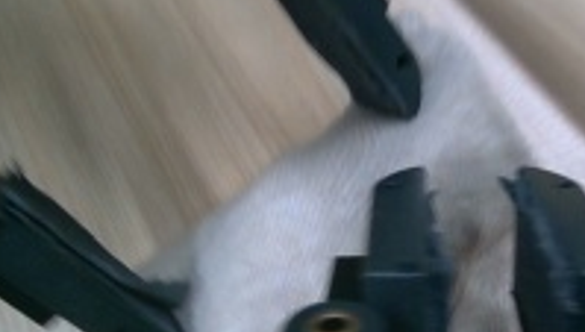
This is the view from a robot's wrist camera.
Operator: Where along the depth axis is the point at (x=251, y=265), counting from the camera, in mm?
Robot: 103
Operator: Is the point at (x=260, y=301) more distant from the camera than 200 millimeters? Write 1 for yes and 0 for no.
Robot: 0
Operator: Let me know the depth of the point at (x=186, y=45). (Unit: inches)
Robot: 7.4
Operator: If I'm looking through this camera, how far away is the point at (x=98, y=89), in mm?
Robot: 189
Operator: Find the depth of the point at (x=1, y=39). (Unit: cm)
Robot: 20.6
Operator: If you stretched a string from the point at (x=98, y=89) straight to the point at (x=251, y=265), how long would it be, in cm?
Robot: 10.4
